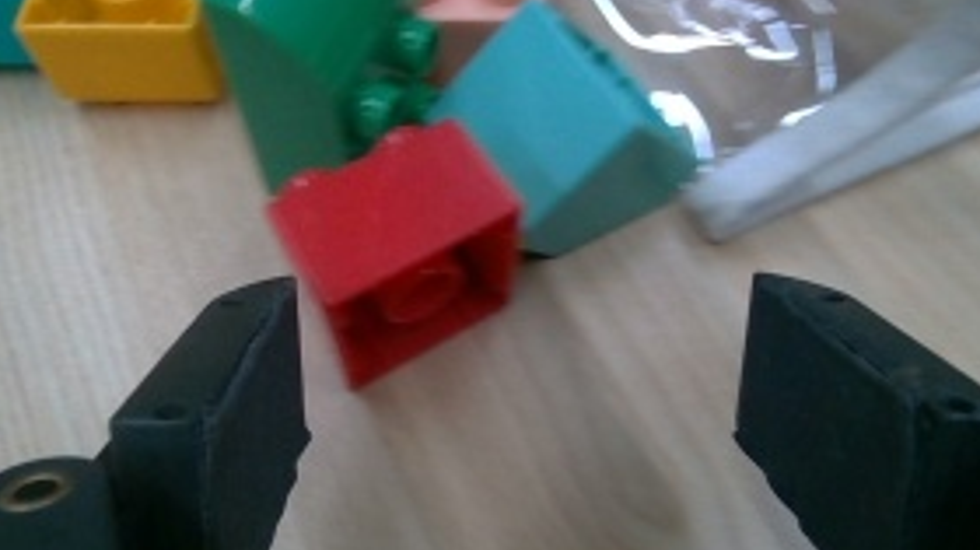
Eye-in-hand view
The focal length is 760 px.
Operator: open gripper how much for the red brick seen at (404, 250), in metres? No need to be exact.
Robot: 0.03 metres
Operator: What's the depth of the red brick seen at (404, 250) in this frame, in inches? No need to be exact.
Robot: 4 inches
